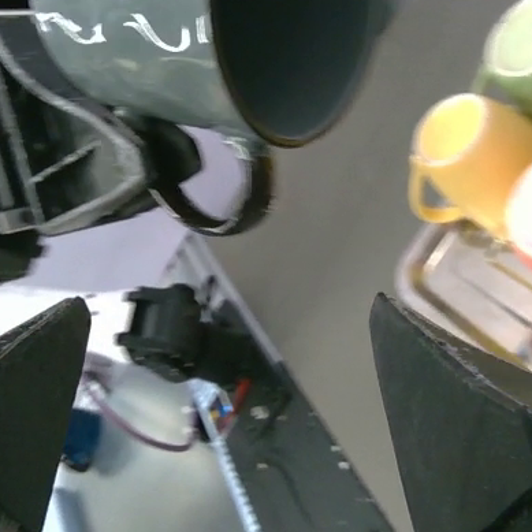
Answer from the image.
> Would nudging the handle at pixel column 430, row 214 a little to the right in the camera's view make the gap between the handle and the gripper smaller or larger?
larger
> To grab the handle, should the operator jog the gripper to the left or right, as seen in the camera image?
right
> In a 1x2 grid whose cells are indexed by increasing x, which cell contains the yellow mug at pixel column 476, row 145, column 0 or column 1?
column 1
